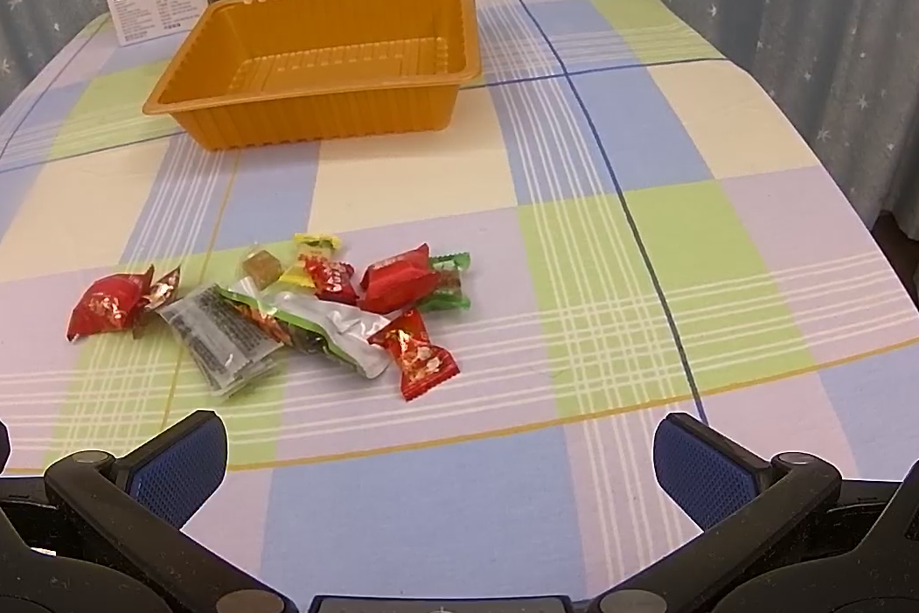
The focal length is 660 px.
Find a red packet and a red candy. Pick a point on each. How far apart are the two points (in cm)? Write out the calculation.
Red packet: at (425, 365), depth ~ 34.6 cm
Red candy: at (396, 282), depth ~ 35.7 cm
Offset in the image plane ~ 4.7 cm
Depth offset = 35.7 - 34.6 = 1.1 cm
Straight-line distance = sqrt(offset in the image plane**2 + depth offset**2) = sqrt(4.7**2 + 1.1**2) = 4.8 cm
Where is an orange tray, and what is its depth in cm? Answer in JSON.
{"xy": [352, 57], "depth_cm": 62.7}
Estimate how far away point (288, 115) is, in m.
0.501
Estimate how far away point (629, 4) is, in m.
0.678
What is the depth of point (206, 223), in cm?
47.2
